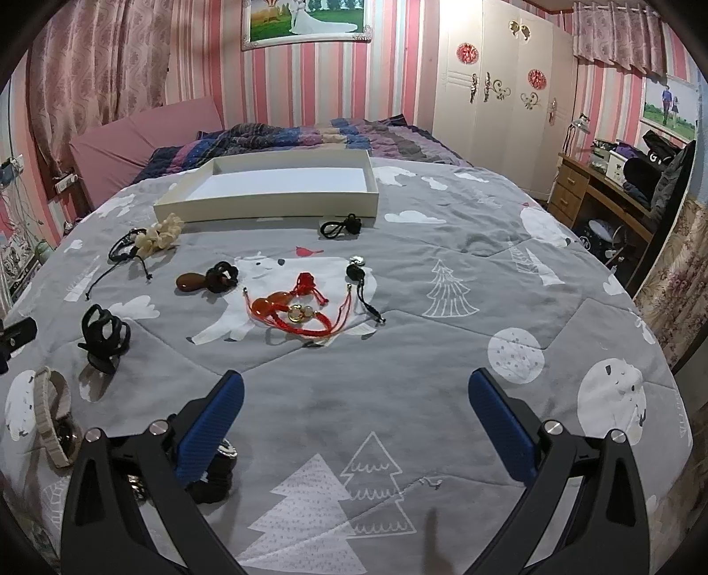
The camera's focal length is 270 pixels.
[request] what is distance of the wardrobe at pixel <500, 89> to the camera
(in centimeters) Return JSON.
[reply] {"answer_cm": 169}
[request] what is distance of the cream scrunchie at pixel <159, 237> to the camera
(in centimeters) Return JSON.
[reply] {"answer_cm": 25}
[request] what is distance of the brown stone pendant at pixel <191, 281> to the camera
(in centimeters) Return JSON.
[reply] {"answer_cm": 23}
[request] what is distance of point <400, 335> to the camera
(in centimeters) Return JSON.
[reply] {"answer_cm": 20}
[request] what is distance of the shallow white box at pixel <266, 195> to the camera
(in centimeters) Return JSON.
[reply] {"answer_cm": 31}
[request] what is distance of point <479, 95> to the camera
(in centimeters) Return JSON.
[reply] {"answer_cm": 177}
